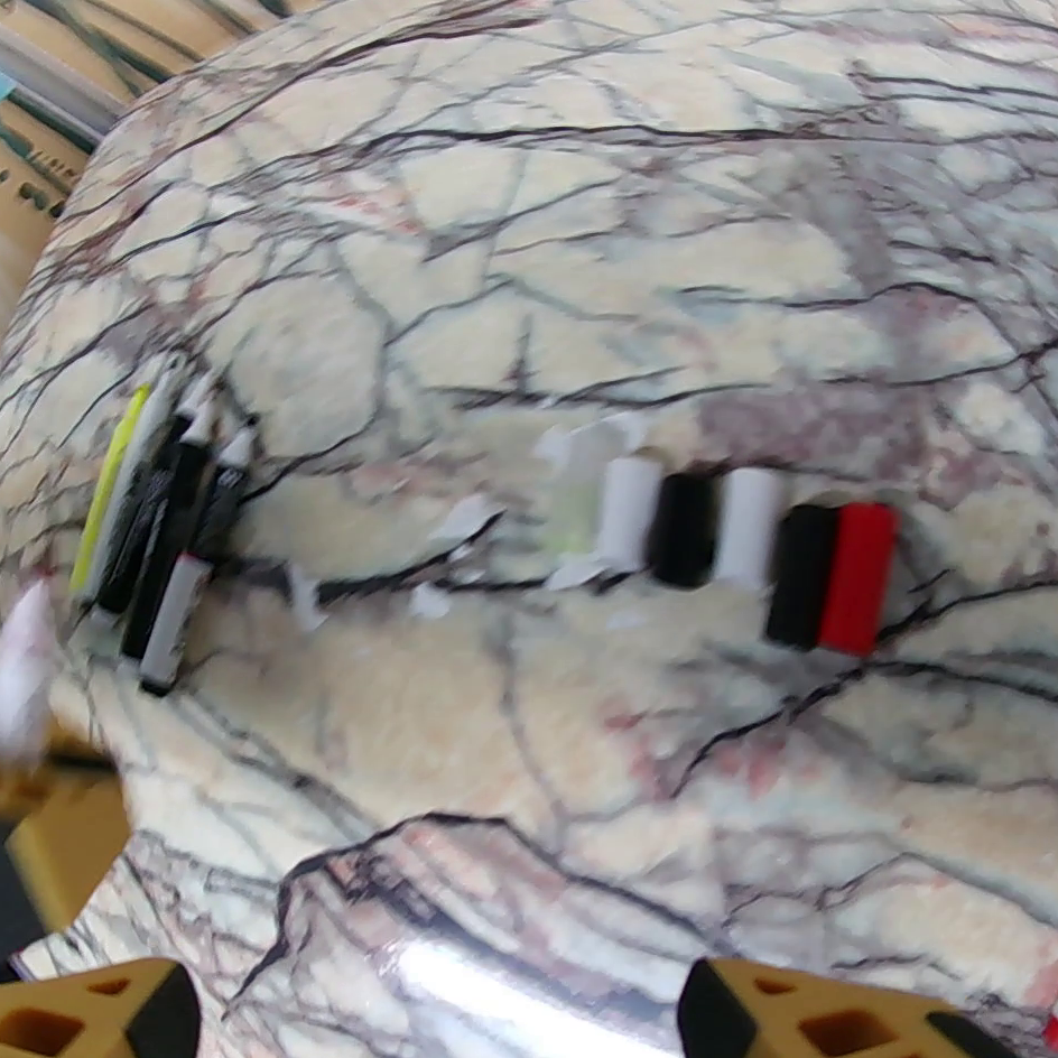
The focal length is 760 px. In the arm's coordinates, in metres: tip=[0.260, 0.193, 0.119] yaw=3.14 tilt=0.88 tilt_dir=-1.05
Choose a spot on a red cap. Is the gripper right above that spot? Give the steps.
Red cap: at (859, 574)
Where the gripper would land: (686, 846)
Offset right in the image ~ 0.054 m
Offset up in the image ~ 0.067 m
Image right, in the arm's axes = (cos(yaw), sin(yaw)) = (cos(3.14), sin(3.14)) = (-1.000, 0.002)
Image up, in the arm's axes = (-sin(yaw), cos(yaw)) = (-0.002, -1.000)
Move = offset right * image right + offset up * image up = 0.054 * (-1.000, 0.002) + 0.067 * (-0.002, -1.000) = (-0.054, -0.067) m
Target = tip + move = (0.260, 0.193) + (-0.054, -0.067) = (0.206, 0.126) m
Distance to move = sqrt((-0.054)**2 + (-0.067)**2) = 0.086 m
Lined up (within 0.02 m)? 0.086 >= 0.02, so no
